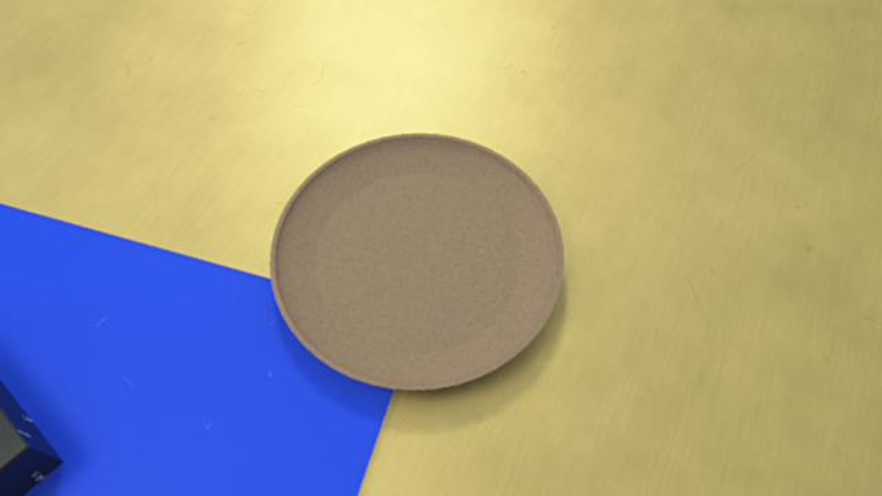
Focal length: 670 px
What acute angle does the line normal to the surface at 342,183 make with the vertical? 19°
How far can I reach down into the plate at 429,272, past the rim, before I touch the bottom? 0.9 centimetres
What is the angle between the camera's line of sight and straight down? 30°
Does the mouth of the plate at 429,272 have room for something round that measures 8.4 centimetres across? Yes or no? yes
